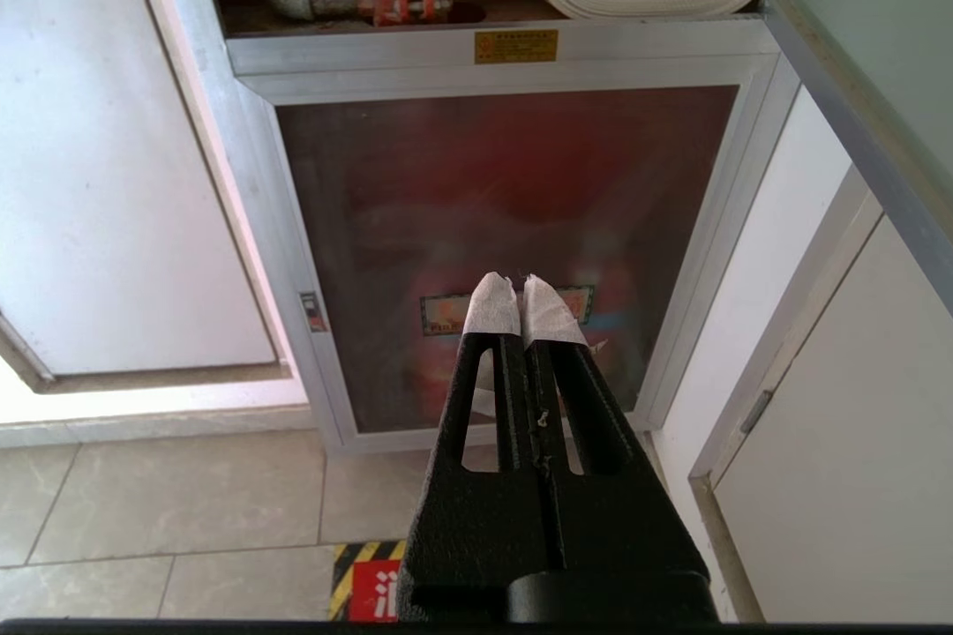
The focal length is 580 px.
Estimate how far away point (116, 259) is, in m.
1.060
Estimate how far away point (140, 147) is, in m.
0.912
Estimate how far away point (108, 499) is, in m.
1.287
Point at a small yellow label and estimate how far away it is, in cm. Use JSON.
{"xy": [504, 47], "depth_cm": 62.8}
